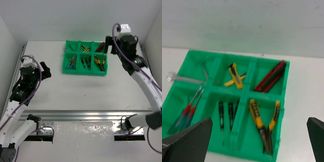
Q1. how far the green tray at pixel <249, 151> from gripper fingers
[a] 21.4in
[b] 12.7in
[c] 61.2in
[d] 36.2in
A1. b

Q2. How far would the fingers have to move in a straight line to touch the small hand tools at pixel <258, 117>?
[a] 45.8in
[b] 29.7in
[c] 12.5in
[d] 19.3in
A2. c

